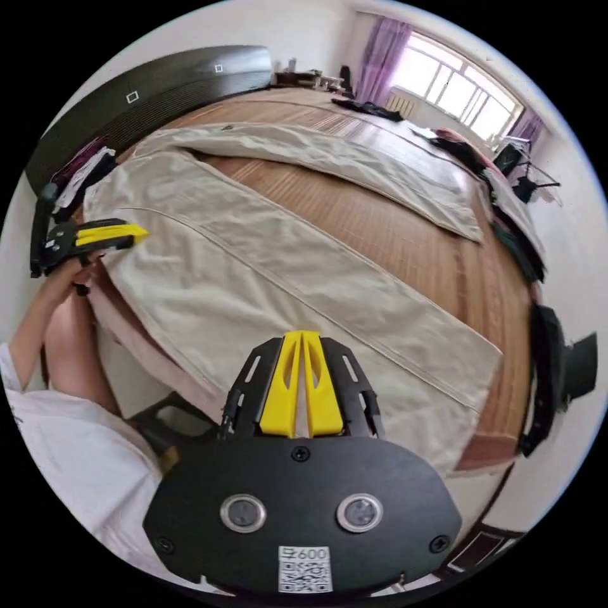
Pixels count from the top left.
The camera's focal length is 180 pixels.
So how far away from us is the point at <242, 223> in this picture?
around 23.1 centimeters
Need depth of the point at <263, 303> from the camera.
around 20.1 centimeters
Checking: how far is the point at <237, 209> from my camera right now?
around 23.8 centimeters
